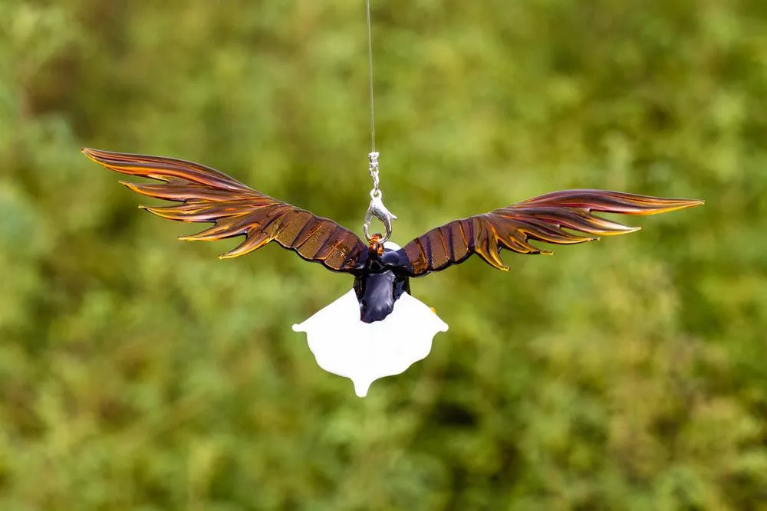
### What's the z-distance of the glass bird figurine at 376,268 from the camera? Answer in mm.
266 mm

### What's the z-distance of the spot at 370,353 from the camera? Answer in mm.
262 mm

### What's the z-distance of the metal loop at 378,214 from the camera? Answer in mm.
282 mm

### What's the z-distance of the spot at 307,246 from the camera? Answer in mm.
259 mm

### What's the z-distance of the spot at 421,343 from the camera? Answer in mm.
265 mm

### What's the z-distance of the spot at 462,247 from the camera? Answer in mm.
259 mm

